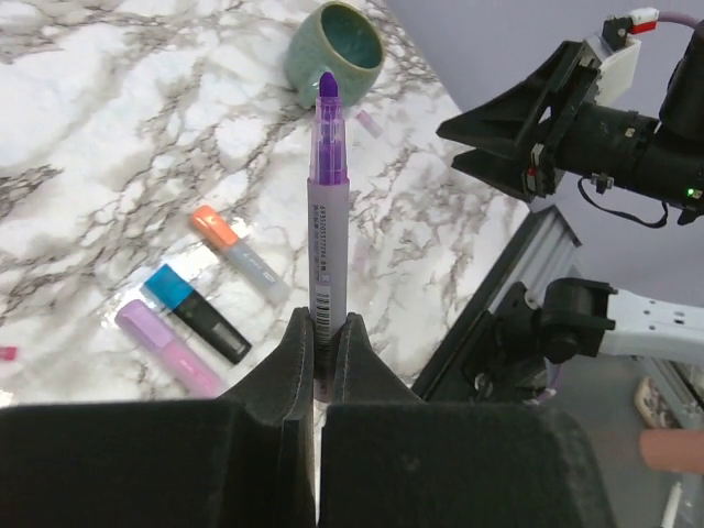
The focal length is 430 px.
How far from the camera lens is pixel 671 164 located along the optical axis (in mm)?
308

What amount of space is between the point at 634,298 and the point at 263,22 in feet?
1.777

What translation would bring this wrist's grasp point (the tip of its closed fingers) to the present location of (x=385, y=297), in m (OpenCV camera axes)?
(0.042, 0.014, 0.356)

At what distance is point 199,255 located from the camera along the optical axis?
1.305ft

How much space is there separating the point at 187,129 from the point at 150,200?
9.0cm

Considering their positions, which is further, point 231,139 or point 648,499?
point 648,499

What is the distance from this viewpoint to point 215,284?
0.398 metres

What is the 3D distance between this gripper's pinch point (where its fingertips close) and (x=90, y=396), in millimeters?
268

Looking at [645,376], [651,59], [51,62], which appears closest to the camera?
[51,62]

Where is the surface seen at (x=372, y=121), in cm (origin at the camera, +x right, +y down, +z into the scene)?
(2.3, -20.0, 58.2)

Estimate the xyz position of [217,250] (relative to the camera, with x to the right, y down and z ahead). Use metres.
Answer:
(-0.131, -0.018, 0.408)

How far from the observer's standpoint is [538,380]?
0.606 metres

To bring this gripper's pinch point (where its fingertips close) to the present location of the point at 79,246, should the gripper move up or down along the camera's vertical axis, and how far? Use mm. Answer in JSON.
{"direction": "up", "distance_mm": 37}

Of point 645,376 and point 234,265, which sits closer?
point 234,265

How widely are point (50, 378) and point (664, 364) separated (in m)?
0.999

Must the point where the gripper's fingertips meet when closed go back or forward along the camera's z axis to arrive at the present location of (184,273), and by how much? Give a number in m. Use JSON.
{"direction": "forward", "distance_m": 0.236}

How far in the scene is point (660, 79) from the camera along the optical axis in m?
0.580

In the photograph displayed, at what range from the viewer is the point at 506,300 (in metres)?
0.627

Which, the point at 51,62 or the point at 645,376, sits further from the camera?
the point at 645,376

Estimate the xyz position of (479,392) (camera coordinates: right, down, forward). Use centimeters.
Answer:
(15.4, 15.3, 53.5)

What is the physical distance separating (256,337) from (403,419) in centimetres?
38.8

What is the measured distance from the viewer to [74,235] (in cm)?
34.5

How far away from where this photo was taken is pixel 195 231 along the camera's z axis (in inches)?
15.81

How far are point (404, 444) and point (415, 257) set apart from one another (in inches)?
20.67

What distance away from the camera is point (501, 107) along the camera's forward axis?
1.180 ft

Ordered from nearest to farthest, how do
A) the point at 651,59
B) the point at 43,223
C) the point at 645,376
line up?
the point at 43,223
the point at 651,59
the point at 645,376

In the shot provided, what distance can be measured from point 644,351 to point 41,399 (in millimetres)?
559
